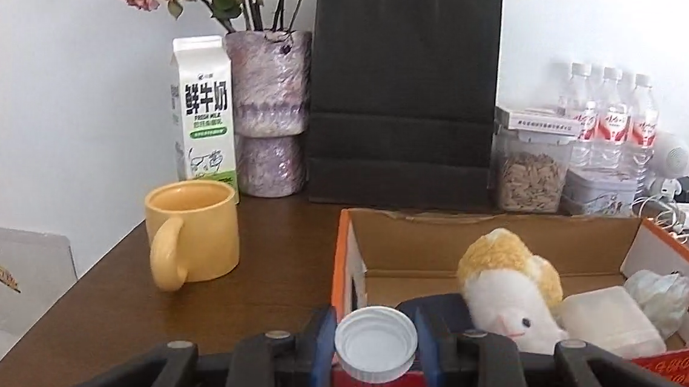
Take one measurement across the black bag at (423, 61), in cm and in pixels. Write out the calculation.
Real size ≈ 25.0 cm
Opposite edges: (312, 55), (497, 66)
Size in the image = √((497 − 312)² + (66 − 55)²) = 185 px
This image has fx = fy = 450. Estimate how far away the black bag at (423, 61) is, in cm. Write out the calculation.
Depth = focal length × real size ÷ size in the image = 450 × 25.0 ÷ 185 = 60.8 cm
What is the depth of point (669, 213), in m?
0.61
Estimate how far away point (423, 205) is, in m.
0.64
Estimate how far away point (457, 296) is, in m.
0.35
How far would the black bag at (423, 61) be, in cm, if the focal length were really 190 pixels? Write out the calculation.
Depth = focal length × real size ÷ size in the image = 190 × 25.0 ÷ 185 = 25.7 cm
